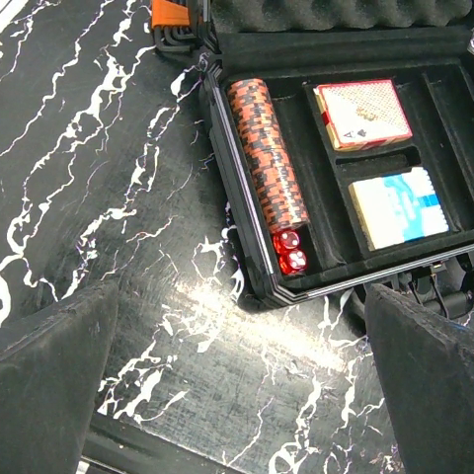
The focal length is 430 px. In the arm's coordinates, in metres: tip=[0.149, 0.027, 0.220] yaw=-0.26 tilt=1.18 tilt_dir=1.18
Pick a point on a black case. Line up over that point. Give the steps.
Black case: at (464, 143)
Going straight down, the gripper lands at: (161, 332)
Offset right in the picture ≈ 0.323 m
Offset up in the picture ≈ 0.214 m
Picture right, in the arm's axes = (cos(yaw), sin(yaw)) = (cos(-0.26), sin(-0.26)) = (0.966, -0.257)
Picture up, in the arm's axes = (-sin(yaw), cos(yaw)) = (0.257, 0.966)
Move = offset right × picture right + offset up × picture up = 0.323 × (0.966, -0.257) + 0.214 × (0.257, 0.966) = (0.367, 0.124) m
New position = tip + move = (0.149, 0.027) + (0.367, 0.124) = (0.516, 0.151) m
Length of the move = √(0.367² + 0.124²) = 0.387 m
Already lined up (within 0.02 m)? 0.387 ≥ 0.02, so no
